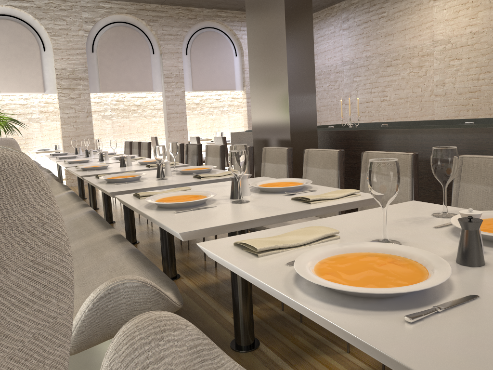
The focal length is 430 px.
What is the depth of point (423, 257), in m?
0.899
